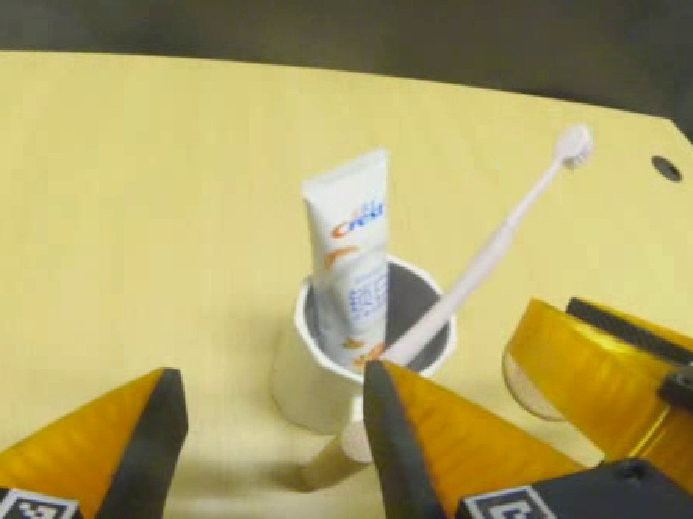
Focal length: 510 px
Prompt: From the camera's point of view, which is nearer: the surface at [653, 244] or the surface at [227, 505]?
Response: the surface at [227, 505]

Prompt: what depth is the surface at [498, 382] at
A rough figure will do.
Response: about 363 millimeters

Prompt: Taking 500 millimeters as the threshold, is the surface at [208, 455] beyond it from the camera? Yes or no?
Response: no

Prompt: Tell me the distance from the viewpoint to the surface at [78, 310]. A rough figure will do.
Response: about 318 millimeters

Prompt: From this vantage point, how far off is the surface at [441, 499]? A rough figure will do.
Response: about 92 millimeters

Prompt: Give the 3D distance separating the surface at [498, 382] and the surface at [468, 61]. A rough figure will do.
Response: about 523 millimeters

Prompt: If you measured straight from the surface at [78, 310] to the surface at [208, 455] with a ruler, what would you get? A rough figure will do.
Response: about 147 millimeters

